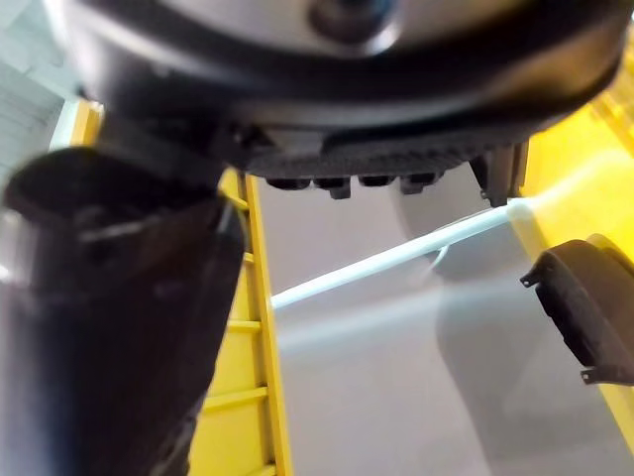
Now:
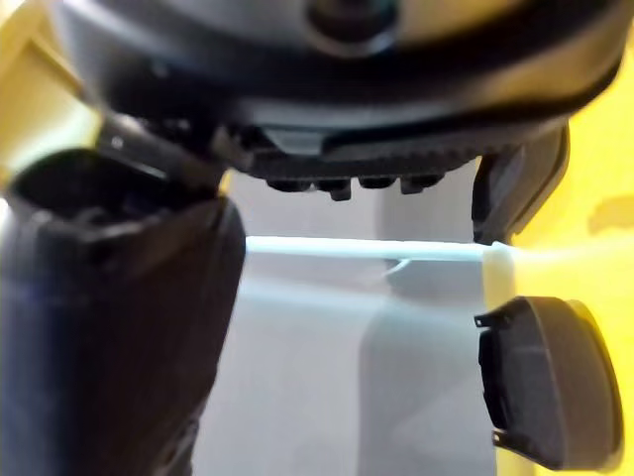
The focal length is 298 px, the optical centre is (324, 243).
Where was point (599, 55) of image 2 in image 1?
on the gripper
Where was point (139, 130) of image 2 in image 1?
moved
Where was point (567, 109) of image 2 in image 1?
on the gripper
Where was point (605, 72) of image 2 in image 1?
on the gripper
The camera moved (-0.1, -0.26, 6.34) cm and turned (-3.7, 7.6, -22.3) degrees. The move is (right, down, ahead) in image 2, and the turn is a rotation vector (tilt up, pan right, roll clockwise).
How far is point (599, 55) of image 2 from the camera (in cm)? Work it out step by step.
In image 1: it moves with the camera, so can't triangulate
Estimated depth ≈ 4.6 cm
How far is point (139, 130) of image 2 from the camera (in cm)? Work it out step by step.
In image 1: it moved, so can't triangulate
Estimated depth ≈ 4.8 cm
